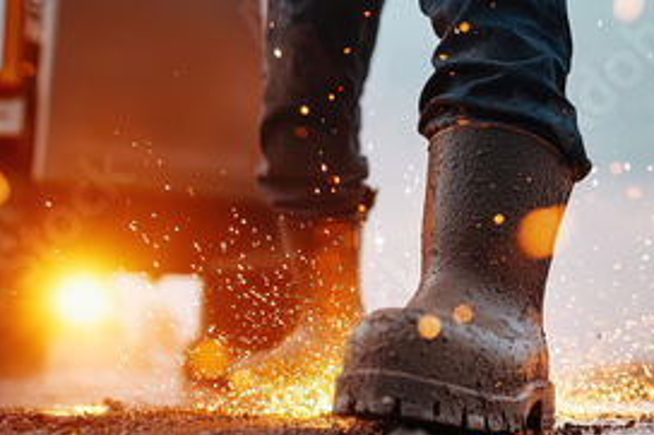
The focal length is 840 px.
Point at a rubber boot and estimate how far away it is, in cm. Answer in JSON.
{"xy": [470, 294], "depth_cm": 81.1}
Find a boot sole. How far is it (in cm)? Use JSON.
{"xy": [443, 402], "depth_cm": 69.5}
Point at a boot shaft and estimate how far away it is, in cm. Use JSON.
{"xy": [494, 212], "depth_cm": 82.9}
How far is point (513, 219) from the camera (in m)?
0.835
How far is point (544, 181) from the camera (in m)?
0.859
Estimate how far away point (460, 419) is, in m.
0.695
